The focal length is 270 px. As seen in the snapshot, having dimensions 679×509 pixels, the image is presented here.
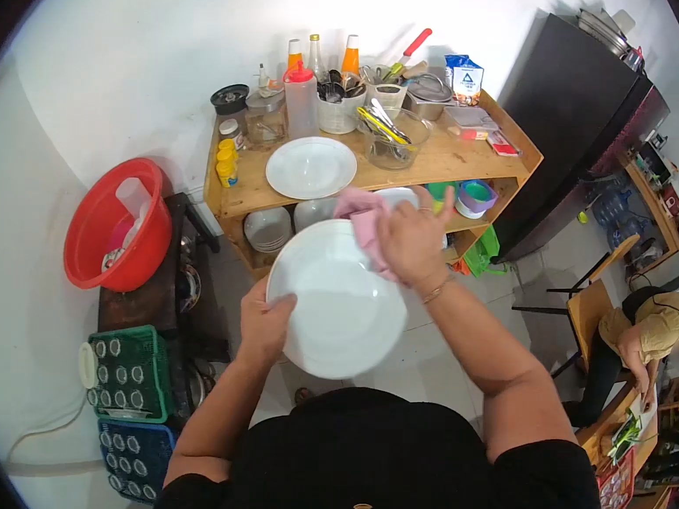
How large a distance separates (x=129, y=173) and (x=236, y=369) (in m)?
1.055

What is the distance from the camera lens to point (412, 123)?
0.733 meters

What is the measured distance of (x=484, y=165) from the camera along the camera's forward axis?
2.388ft

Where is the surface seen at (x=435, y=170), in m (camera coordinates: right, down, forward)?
(0.272, -0.245, 0.715)

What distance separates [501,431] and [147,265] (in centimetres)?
100.1

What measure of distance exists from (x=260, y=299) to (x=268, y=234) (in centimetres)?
61.5

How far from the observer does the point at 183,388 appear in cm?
69.3

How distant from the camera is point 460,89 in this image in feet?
2.516

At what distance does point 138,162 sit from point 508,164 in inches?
53.99

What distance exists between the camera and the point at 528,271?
144.7 cm

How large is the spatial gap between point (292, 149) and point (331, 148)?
3.95 inches

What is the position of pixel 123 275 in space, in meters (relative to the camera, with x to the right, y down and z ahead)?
(-0.713, 0.060, 0.672)

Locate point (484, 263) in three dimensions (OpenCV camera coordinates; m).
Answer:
(0.867, 0.049, 1.453)

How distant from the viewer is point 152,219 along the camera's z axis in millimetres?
721

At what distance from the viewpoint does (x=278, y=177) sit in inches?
25.39

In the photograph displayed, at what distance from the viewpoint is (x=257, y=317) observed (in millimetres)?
300

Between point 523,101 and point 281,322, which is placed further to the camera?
point 523,101

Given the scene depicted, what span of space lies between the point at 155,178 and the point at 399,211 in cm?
86.4

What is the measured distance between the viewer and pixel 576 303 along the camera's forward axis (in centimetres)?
87.4
